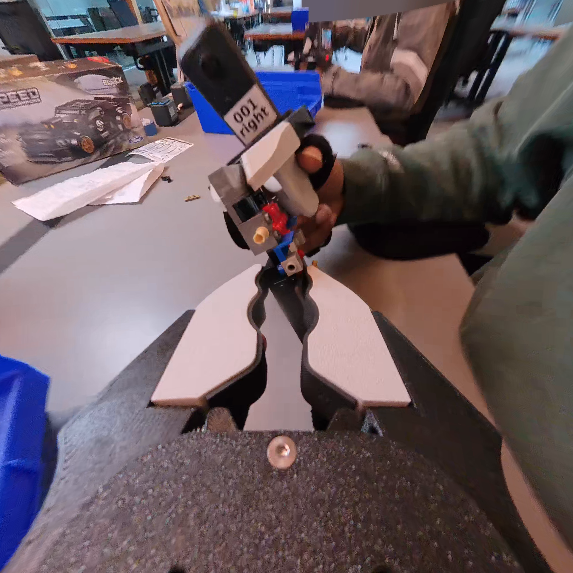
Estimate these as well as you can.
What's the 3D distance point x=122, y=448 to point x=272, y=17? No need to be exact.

about 164 in

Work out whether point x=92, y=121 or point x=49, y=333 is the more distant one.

point x=92, y=121

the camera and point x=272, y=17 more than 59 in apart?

yes

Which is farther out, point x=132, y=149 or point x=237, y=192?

point x=132, y=149

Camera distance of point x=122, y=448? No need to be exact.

about 2 in

